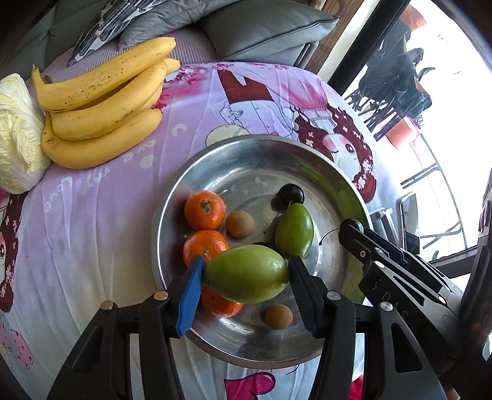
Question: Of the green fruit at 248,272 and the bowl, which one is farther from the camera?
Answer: bowl

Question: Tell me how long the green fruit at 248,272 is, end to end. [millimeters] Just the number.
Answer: 51

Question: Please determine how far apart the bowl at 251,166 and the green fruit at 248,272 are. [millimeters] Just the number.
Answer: 138

